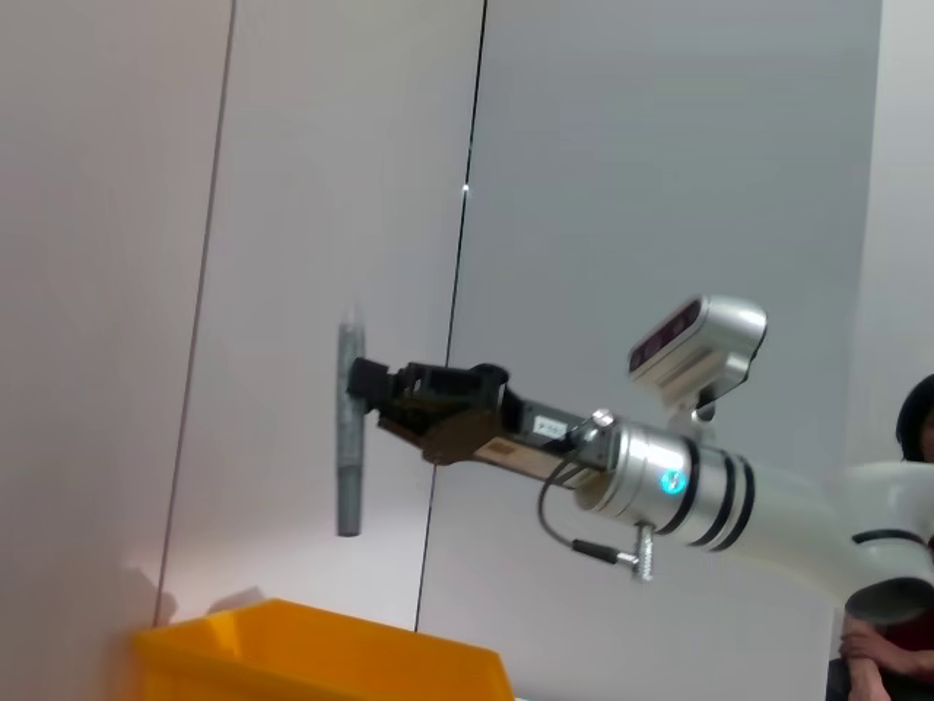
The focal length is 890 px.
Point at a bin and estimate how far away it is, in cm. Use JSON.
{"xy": [270, 650], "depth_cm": 64.3}
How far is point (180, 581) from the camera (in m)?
0.596
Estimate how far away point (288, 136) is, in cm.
66.6
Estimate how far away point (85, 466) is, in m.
0.515
